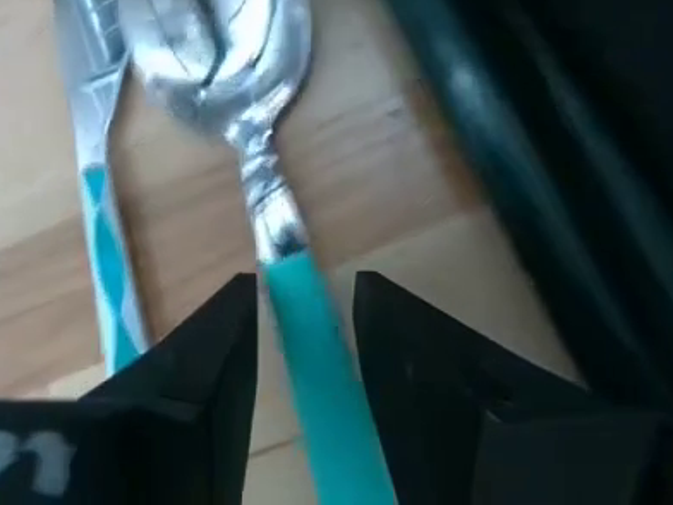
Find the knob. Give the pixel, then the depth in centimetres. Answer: not visible
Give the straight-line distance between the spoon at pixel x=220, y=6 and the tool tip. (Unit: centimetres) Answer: 6.2 centimeters
